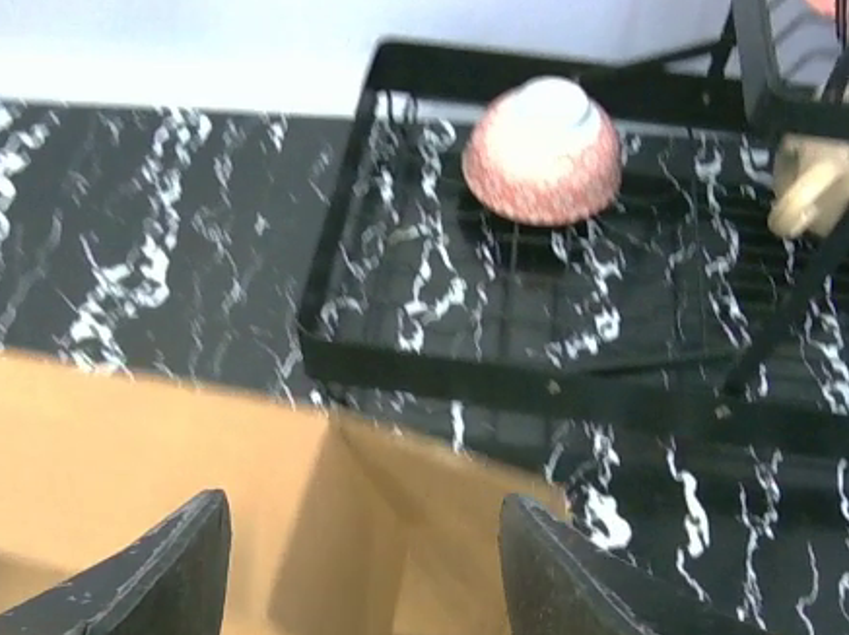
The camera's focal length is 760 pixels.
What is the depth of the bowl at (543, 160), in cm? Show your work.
Real span ≈ 10.9 cm
Edge pixels: (465, 152), (620, 152)
Span in pixels = 620 - 465 = 155 px
Distance from the camera = focal length · real span / span in pixels = 760 · 10.9 / 155 = 53.4 cm
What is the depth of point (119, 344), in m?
0.522
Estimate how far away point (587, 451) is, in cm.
47.3
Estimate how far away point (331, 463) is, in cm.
20.6
